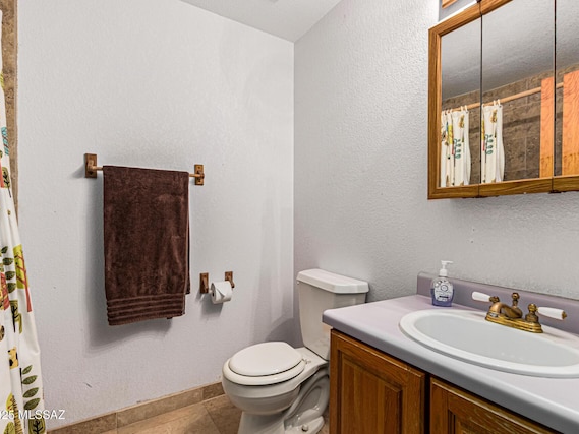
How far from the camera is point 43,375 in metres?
1.55

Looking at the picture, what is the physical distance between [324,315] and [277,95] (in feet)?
5.31

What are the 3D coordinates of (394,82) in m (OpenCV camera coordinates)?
(0.50, -0.64, 1.45)

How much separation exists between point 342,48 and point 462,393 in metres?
1.76

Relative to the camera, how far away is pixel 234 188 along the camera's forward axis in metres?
2.03

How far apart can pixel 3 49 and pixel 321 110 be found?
1.55 meters

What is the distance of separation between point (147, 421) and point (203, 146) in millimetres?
1581

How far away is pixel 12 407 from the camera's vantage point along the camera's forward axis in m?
0.98

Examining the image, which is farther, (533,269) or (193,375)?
(193,375)

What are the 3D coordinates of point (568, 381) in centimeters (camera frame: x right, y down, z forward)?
(57, 34, 61)

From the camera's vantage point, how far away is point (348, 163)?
1730 mm

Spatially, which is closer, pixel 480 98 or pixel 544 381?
pixel 544 381

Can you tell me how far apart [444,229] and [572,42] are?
699mm

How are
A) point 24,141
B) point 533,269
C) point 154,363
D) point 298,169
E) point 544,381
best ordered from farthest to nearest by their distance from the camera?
point 298,169 → point 154,363 → point 24,141 → point 533,269 → point 544,381

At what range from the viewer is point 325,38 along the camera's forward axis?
6.29ft

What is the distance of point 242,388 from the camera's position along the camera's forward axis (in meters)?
1.34

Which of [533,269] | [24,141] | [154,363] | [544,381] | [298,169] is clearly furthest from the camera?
[298,169]

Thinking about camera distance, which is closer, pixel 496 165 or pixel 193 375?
pixel 496 165

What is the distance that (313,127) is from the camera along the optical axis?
6.63 feet

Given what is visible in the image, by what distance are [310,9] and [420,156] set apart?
47.1 inches

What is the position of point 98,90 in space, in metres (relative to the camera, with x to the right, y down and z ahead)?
(-0.98, -0.65, 1.65)

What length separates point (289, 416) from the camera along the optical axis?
1.53 m

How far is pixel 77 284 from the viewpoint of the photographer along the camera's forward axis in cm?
162
